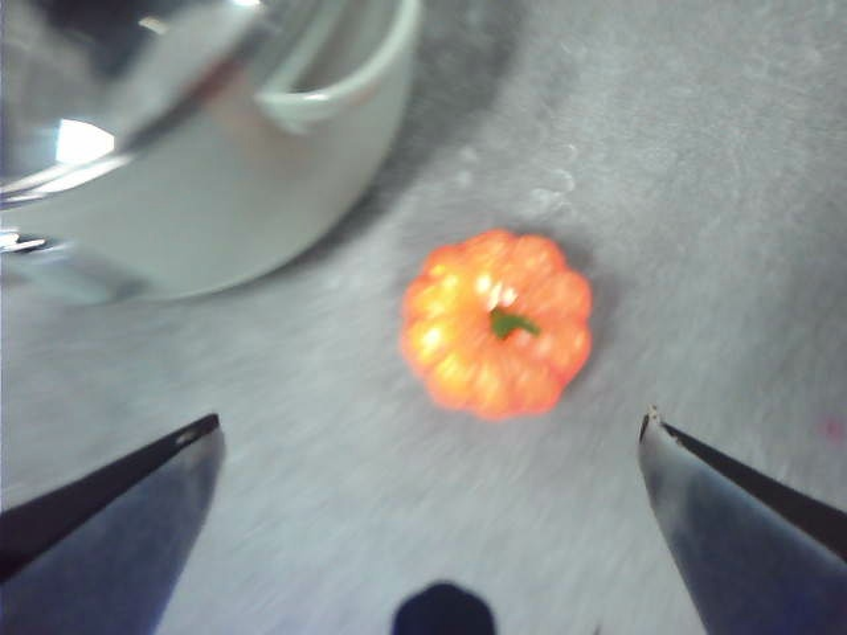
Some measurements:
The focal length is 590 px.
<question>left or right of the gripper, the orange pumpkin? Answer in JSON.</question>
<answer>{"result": "right"}</answer>
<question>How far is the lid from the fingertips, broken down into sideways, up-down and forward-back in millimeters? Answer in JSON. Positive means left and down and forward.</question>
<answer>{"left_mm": 189, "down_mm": -80, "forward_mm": 249}</answer>
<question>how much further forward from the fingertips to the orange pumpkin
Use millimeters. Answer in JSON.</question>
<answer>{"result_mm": 107}</answer>
